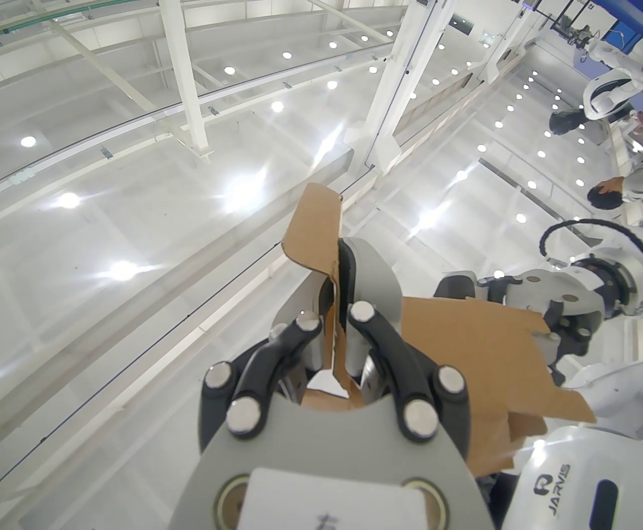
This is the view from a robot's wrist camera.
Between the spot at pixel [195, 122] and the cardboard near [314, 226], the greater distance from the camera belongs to the spot at pixel [195, 122].
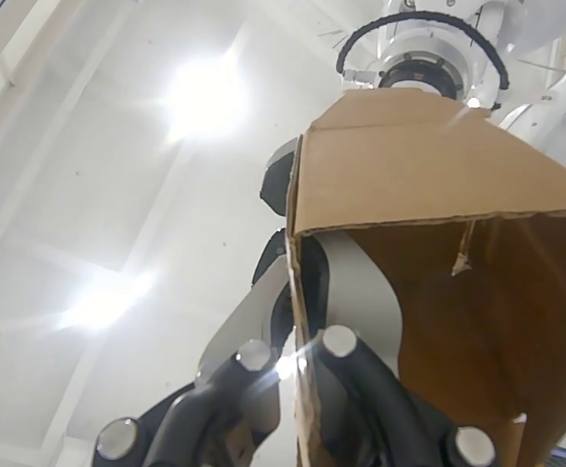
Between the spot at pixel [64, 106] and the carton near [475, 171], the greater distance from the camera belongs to the spot at pixel [64, 106].
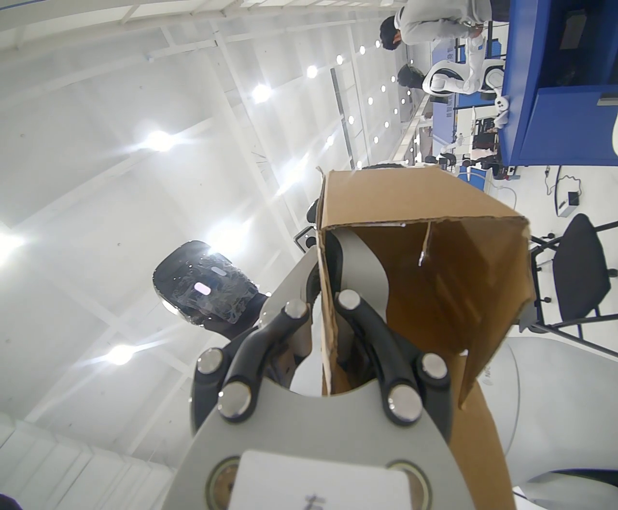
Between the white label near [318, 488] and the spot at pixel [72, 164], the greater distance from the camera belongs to the spot at pixel [72, 164].
